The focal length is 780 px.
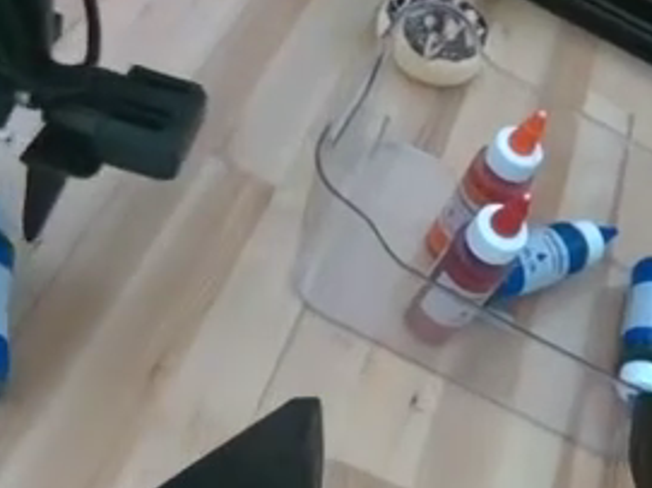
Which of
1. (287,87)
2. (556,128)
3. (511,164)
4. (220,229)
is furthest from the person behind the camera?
(556,128)

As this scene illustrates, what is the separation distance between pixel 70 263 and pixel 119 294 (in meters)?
0.030

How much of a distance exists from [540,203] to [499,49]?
0.489 ft

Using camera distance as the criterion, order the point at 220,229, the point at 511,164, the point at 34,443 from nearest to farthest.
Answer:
the point at 34,443 < the point at 511,164 < the point at 220,229

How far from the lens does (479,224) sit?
379 millimetres

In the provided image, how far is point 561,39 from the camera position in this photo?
2.119ft

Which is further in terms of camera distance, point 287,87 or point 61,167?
point 287,87

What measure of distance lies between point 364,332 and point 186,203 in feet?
0.414

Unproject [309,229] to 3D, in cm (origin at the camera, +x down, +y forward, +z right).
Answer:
(-0.8, 47.3, -0.9)

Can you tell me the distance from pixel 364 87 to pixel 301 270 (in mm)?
161

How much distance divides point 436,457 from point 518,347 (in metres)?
0.094

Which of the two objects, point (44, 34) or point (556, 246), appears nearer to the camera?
point (44, 34)

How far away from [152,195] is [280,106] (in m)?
0.112

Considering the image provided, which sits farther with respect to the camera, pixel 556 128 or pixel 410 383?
pixel 556 128

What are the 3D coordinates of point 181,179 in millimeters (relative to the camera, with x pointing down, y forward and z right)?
(-37, 470, -82)

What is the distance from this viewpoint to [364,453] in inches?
15.80

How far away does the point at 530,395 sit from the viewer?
44.5cm

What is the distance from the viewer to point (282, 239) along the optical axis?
0.464 meters

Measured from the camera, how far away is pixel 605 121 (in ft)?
1.973

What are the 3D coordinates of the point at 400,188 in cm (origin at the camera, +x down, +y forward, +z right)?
(-3.5, 50.9, 5.0)

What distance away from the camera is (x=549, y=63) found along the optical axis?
62.2 cm

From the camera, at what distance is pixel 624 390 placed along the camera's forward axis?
1.469ft

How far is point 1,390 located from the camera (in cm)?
36.6
